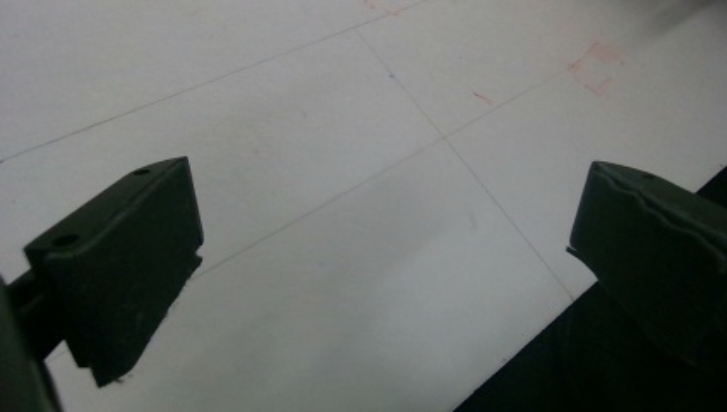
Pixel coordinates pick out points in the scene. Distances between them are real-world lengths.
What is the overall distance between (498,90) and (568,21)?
0.097 metres

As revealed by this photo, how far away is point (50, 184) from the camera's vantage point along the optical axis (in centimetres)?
16.6

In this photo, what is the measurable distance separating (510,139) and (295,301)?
0.151 metres

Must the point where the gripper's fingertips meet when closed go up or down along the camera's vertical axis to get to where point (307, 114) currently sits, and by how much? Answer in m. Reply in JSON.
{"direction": "up", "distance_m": 0.045}

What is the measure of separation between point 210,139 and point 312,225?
69mm

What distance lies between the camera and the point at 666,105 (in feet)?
0.826

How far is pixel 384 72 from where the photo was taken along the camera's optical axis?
22.2 cm

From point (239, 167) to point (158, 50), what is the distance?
8.6 cm

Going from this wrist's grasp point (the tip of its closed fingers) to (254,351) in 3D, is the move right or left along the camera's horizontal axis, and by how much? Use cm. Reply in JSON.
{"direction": "left", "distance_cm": 5.0}

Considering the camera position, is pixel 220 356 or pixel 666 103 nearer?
pixel 220 356

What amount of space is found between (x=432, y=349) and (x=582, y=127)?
168mm

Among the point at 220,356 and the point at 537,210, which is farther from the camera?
the point at 537,210

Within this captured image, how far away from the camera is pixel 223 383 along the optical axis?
0.147m

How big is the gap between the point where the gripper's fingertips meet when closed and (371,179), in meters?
0.086

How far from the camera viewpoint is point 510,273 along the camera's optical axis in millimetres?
186

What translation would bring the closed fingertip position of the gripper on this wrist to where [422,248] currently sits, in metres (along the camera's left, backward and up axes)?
(-0.024, -0.076, -0.025)

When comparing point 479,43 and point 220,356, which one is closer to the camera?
point 220,356

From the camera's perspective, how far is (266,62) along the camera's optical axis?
21.2 cm

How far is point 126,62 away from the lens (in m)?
0.197

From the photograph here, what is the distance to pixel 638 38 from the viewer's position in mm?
274

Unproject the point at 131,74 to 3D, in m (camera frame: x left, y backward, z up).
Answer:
(0.123, -0.195, 0.069)

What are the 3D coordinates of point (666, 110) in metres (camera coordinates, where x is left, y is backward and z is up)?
(-0.205, -0.250, 0.065)

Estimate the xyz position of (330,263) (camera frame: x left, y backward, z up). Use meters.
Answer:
(0.016, -0.173, -0.026)

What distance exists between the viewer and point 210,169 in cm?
18.1

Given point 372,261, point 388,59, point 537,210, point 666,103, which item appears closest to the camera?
point 372,261

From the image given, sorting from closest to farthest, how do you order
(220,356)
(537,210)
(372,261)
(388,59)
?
(220,356)
(372,261)
(537,210)
(388,59)

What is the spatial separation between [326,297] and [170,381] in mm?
69
